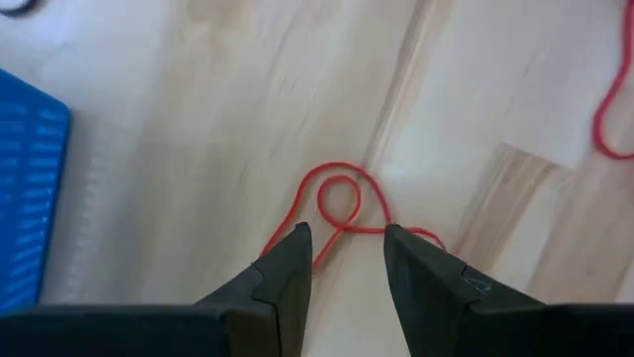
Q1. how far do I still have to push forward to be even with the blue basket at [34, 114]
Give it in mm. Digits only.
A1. 36

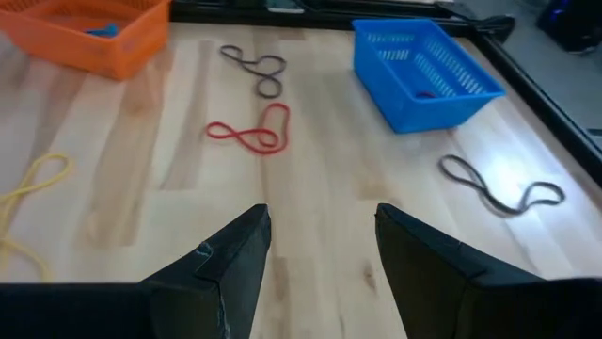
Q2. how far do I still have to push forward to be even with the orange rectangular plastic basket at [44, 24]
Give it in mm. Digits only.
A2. 221

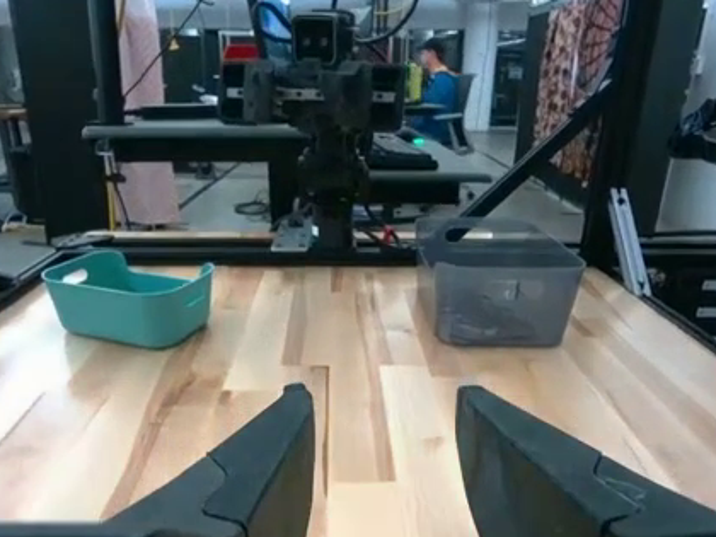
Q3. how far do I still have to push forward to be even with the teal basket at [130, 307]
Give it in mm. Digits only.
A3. 367

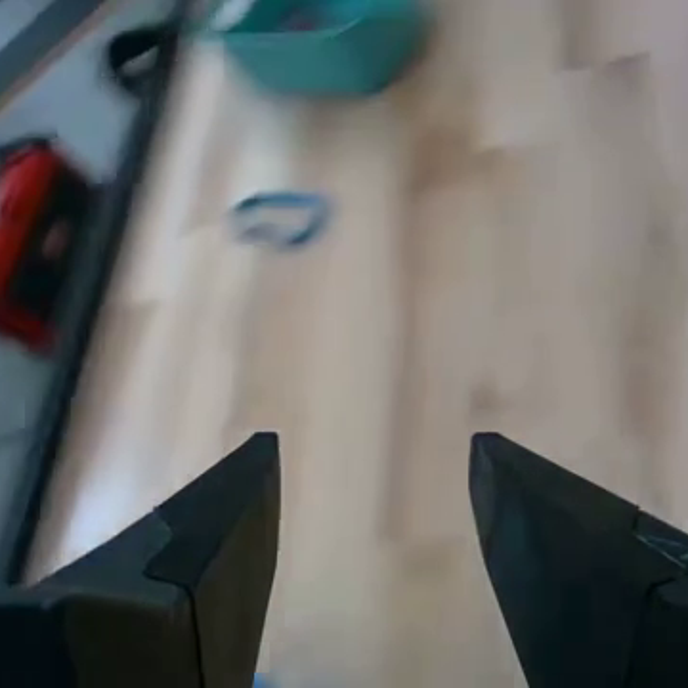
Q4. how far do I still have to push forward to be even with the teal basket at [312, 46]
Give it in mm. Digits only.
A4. 330

